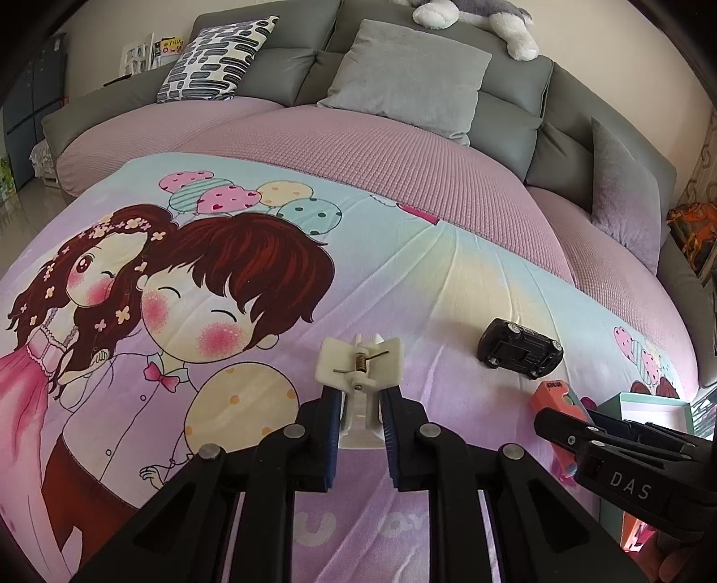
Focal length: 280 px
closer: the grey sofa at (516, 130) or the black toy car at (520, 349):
The black toy car
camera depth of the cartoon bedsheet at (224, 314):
15.8 centimeters
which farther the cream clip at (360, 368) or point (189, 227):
Point (189, 227)
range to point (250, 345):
15.2 centimeters
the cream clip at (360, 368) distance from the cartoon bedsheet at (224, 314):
9.9 centimeters
